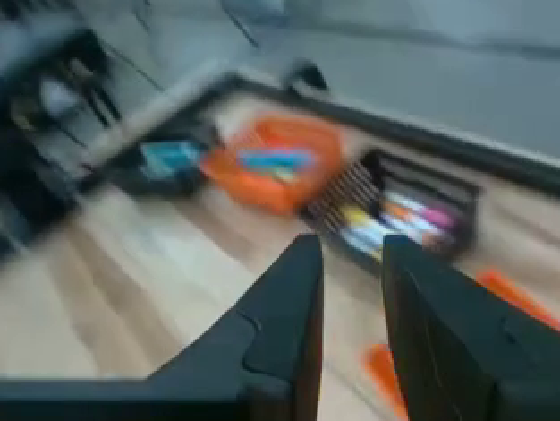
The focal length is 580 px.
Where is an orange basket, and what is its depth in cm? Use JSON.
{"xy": [276, 131], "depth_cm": 73.6}
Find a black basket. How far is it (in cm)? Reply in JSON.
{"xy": [383, 171], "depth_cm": 59.4}
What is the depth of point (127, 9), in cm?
473.3
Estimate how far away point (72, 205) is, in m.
0.868
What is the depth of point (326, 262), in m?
0.566
